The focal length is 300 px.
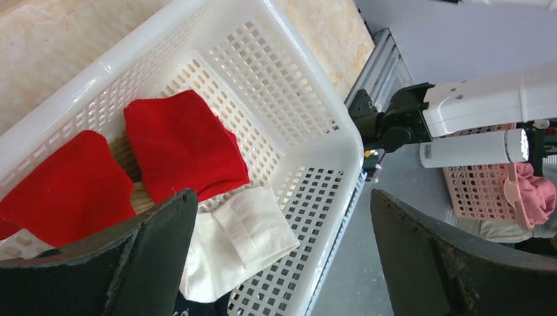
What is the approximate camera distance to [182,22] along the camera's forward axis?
23.8cm

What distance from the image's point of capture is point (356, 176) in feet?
1.202

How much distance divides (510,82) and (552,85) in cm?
3.9

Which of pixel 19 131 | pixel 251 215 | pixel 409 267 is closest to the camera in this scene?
pixel 409 267

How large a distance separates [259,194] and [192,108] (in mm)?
129

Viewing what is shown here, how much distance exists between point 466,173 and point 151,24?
2.717ft

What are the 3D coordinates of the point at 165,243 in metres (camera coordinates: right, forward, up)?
(-0.042, 0.112, -0.032)

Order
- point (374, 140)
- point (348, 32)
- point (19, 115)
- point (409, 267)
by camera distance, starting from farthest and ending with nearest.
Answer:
1. point (348, 32)
2. point (374, 140)
3. point (19, 115)
4. point (409, 267)

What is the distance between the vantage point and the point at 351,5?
1.953 feet

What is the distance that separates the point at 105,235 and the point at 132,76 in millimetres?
175

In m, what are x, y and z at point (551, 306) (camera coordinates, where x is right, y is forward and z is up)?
(0.048, 0.051, -0.026)

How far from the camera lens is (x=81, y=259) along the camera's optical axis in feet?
0.224

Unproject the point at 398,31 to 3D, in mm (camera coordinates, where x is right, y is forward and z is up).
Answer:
(276, 687, 292)

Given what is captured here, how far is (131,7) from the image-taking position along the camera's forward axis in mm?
305

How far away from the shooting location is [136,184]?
0.239 meters

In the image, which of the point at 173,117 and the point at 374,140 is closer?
the point at 173,117

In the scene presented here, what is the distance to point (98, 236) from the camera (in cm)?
9.1

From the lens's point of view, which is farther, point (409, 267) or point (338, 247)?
point (338, 247)

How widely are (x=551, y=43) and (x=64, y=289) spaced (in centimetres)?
80.3

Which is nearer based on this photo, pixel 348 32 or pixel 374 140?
pixel 374 140

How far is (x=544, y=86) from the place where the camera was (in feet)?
1.052

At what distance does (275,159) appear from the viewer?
415 mm

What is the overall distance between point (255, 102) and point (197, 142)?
13.3 cm
